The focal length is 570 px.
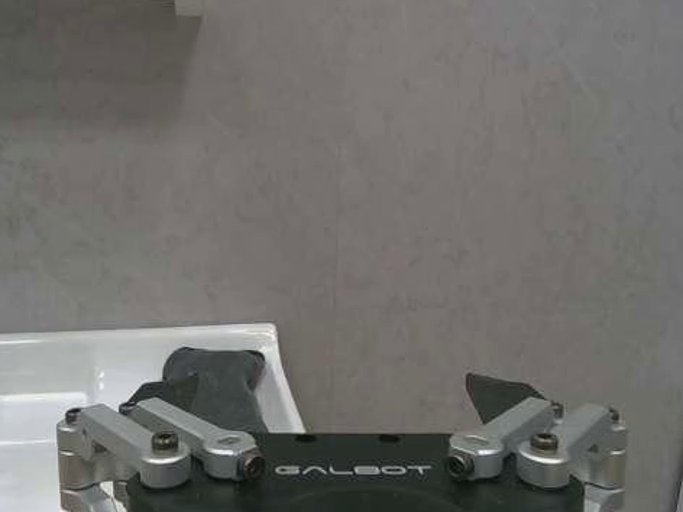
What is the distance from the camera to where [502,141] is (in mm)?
709

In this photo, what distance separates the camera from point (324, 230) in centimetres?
69.0

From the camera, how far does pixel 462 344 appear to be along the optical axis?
0.78m

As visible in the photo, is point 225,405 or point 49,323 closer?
point 225,405

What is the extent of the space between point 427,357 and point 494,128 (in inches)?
12.23

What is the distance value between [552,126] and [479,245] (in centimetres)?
17.1

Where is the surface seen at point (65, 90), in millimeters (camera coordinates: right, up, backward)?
(-292, 176, -577)

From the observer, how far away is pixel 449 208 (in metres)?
0.72

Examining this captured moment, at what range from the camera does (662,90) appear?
739mm

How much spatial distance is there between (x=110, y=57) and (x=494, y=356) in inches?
24.01

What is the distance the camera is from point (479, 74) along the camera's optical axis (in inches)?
26.76

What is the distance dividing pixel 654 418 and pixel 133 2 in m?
0.91

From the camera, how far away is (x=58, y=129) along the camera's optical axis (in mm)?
585

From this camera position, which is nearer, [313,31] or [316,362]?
[313,31]

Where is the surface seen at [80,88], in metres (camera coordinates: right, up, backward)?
(-0.278, 0.178, -0.580)

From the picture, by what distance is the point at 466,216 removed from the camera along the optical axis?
726mm

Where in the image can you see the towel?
(203, 388)

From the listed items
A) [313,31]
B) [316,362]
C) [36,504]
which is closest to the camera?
[36,504]
